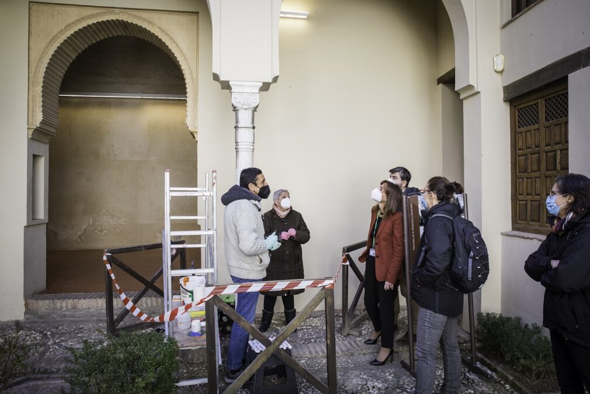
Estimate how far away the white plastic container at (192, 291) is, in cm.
412.5
